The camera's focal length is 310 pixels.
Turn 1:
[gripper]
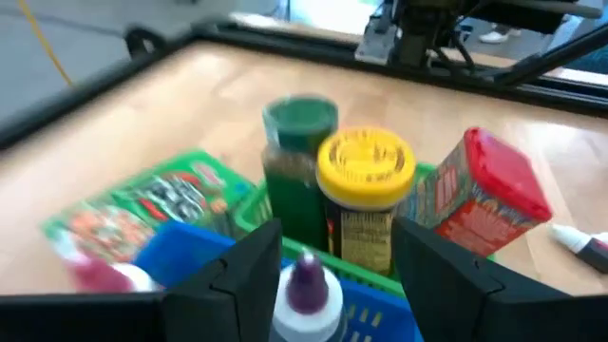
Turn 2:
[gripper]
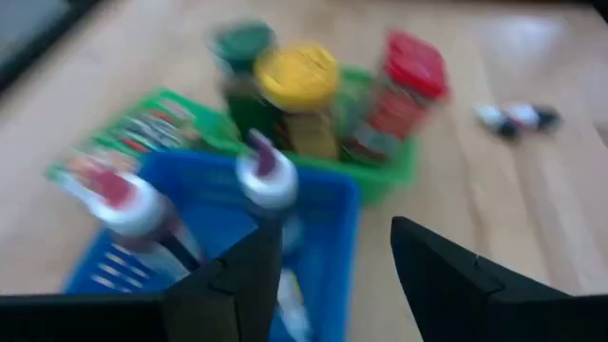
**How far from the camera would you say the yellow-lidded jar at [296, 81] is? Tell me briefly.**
Depth: 17.9 cm.

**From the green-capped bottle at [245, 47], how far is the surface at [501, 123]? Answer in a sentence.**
My estimate is 24.9 cm.

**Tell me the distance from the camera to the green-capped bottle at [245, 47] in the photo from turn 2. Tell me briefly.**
Roughly 20.0 cm.

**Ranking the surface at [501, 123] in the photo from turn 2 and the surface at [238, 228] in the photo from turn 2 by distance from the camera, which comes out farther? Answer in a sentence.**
I'd go with the surface at [501, 123] in the photo from turn 2.

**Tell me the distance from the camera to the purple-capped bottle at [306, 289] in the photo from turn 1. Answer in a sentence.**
The depth is 10.1 cm.

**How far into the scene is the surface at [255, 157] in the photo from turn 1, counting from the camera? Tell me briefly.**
Approximately 31.6 cm.

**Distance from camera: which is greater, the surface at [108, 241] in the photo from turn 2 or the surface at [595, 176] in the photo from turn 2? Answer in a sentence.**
The surface at [595, 176] in the photo from turn 2 is farther.

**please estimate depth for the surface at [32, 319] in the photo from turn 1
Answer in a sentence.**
The depth is 3.6 cm.

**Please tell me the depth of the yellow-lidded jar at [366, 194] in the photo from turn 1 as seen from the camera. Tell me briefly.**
Maybe 13.8 cm.

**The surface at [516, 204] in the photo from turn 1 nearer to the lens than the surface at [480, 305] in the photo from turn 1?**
no

